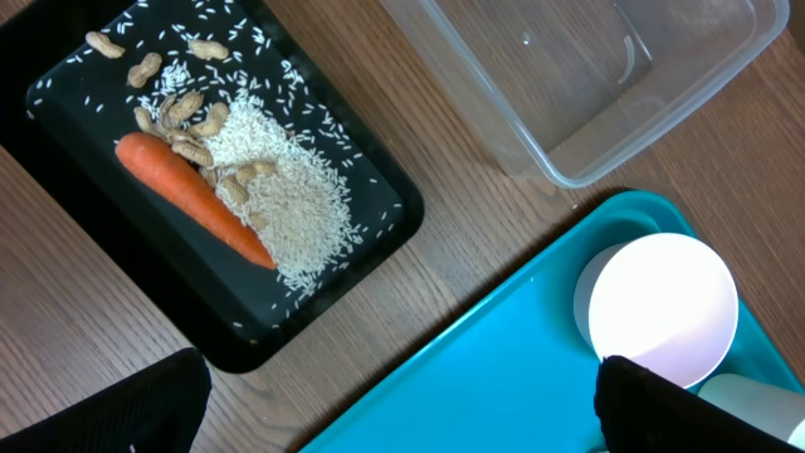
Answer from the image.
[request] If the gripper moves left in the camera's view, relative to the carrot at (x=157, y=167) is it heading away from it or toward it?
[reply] toward it
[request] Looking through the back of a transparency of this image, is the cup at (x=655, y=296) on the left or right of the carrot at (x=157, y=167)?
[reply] left
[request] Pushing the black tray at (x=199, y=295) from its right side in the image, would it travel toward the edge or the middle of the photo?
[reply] the edge
